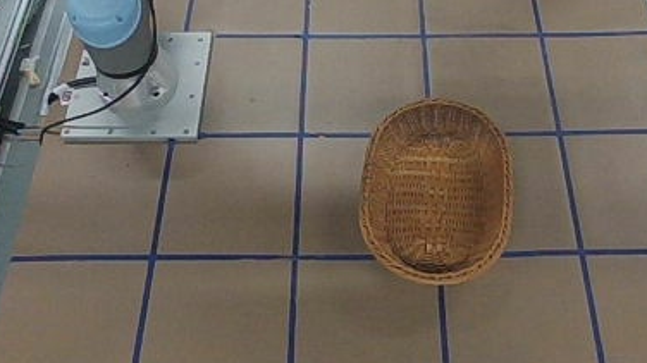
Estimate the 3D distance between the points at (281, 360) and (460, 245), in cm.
34.1
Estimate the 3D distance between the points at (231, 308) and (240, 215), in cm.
16.4
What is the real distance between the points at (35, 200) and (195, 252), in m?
0.311
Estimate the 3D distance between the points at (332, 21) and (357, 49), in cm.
8.9
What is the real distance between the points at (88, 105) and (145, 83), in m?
0.137
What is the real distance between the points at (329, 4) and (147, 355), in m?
0.777
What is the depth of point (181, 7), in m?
1.342
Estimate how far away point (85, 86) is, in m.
1.215
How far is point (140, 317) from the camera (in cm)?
101.3
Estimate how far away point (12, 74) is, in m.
2.142
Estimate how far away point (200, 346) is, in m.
0.993
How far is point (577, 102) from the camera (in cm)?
121.9
